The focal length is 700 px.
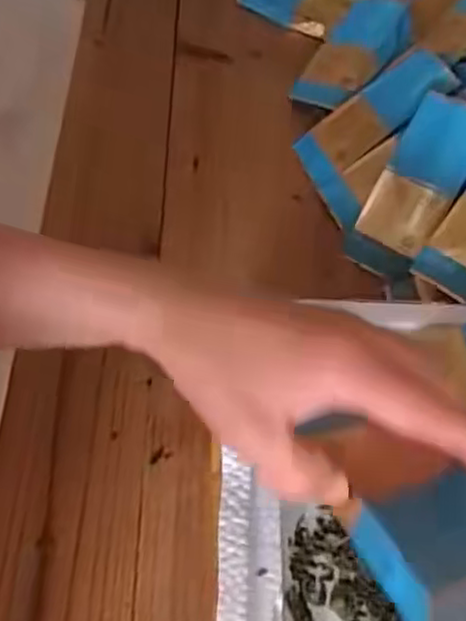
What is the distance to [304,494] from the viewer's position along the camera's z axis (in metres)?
0.278

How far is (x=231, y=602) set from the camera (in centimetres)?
30.6

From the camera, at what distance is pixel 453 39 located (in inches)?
22.69

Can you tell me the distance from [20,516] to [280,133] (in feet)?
1.036

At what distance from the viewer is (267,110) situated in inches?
21.29

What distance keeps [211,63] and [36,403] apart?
0.323 metres

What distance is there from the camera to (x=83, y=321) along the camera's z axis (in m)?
0.311

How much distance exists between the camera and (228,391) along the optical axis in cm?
26.6

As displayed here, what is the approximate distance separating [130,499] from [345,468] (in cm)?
15.3

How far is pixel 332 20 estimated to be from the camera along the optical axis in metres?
0.639

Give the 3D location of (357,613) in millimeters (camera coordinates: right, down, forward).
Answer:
(60, 146, 329)

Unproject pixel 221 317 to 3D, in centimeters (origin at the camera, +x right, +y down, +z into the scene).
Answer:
(-0.4, 0.3, 26.9)

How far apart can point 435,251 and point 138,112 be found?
10.47 inches

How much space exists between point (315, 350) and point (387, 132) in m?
0.308

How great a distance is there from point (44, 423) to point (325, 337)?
20.4 centimetres

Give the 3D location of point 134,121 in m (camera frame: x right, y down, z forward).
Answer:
(-0.075, -0.147, 0.559)

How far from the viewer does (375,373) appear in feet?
0.862

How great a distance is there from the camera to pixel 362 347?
0.858ft
